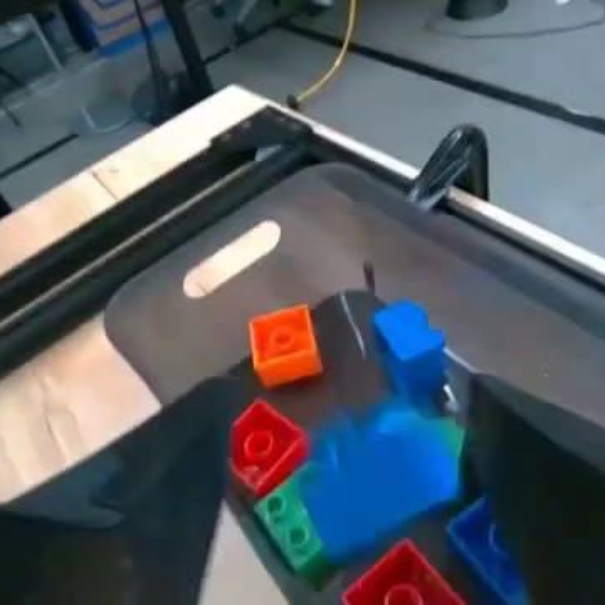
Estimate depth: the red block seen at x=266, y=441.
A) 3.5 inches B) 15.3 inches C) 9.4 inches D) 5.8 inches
C
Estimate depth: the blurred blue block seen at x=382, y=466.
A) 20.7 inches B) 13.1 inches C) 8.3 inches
C
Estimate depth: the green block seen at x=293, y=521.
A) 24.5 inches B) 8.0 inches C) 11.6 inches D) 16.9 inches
B
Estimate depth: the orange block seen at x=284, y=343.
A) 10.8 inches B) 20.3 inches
A
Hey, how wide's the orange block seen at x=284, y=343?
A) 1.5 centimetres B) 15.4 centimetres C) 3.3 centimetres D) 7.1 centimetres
C
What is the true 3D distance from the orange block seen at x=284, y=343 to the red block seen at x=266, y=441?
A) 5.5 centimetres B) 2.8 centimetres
A
